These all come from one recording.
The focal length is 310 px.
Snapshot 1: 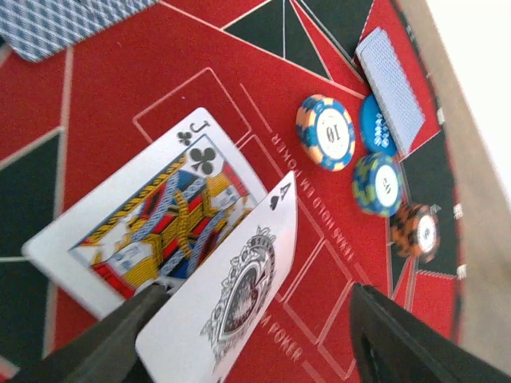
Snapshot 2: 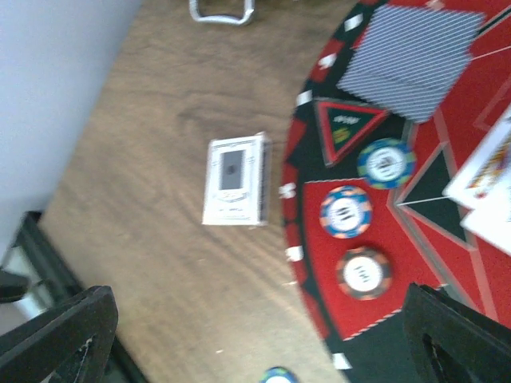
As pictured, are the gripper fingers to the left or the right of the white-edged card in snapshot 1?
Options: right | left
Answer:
right
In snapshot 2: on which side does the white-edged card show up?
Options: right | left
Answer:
right
